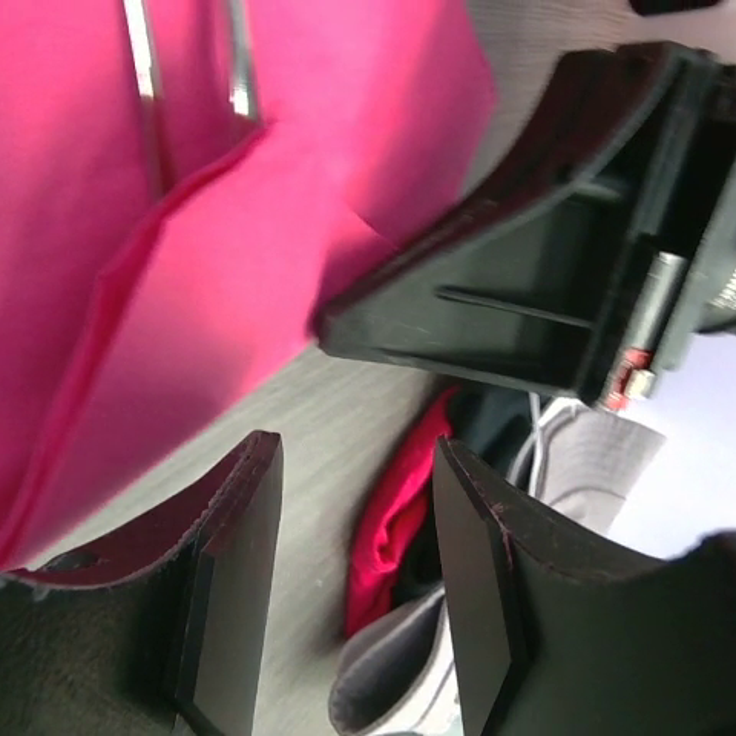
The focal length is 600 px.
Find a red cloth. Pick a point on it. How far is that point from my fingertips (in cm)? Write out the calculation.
Where the fingertips would meet: at (355, 445), depth: about 14.9 cm
Red cloth: at (396, 509), depth: about 26.1 cm
Forward = object depth - fingertip depth = 26.1 - 14.9 = 11.2 cm
Right of the fingertips: about 1.5 cm
Down from the fingertips: about 4.2 cm
Distance = sqrt(forward^2 + right^2 + down^2) = sqrt(11.2^2 + 1.5^2 + 4.2^2) = 12.1 cm
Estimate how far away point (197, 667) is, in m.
0.07
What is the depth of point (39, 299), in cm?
11.1
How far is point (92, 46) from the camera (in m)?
0.10
